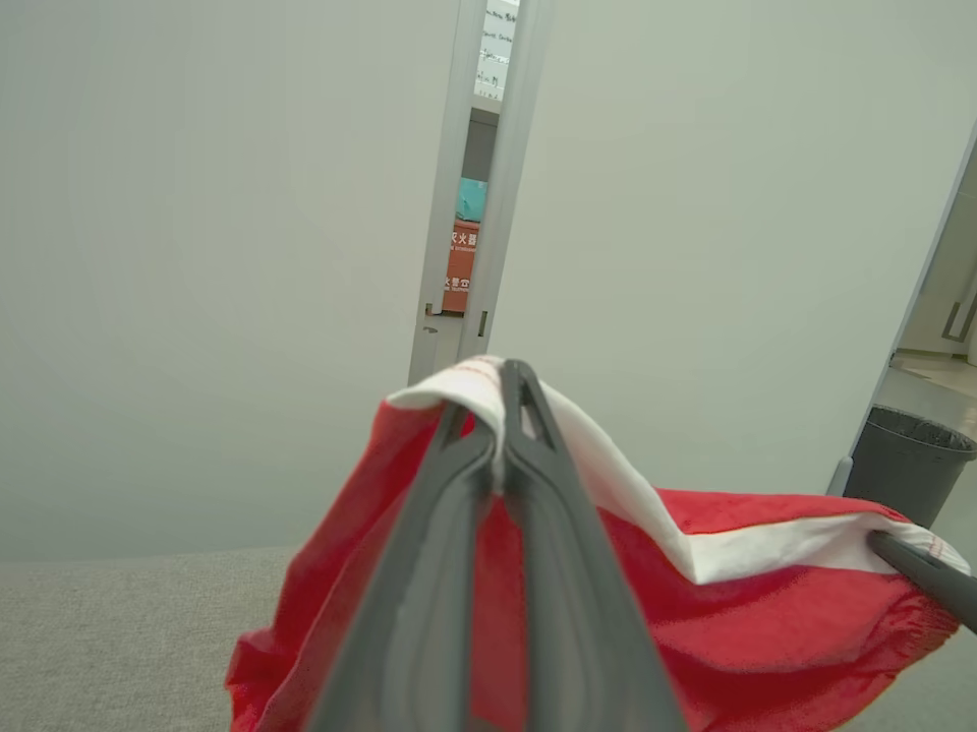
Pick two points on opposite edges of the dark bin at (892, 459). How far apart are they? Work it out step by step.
Physical size ~ 24.2 cm
Edges: (856, 446), (954, 484)
Apparent size = sqrt((954 - 856)**2 + (484 - 446)**2) = 105 px
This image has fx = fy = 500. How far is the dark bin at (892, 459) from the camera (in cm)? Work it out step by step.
Depth = focal length * physical size / apparent size = 500 * 24.2 / 105 = 115.2 cm
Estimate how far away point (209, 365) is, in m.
0.55
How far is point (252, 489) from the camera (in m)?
0.61
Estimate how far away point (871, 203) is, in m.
0.87
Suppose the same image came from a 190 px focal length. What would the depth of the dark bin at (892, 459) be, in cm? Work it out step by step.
Depth = focal length * physical size / apparent size = 190 * 24.2 / 105 = 43.8 cm
